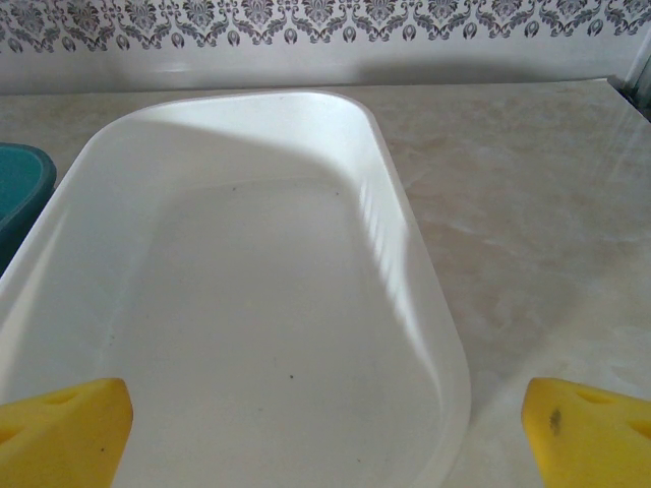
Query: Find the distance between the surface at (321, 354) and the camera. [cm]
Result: 19.3
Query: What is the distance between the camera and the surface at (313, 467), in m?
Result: 0.159
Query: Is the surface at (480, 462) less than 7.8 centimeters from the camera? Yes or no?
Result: no
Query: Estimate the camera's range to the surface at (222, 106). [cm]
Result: 25.8
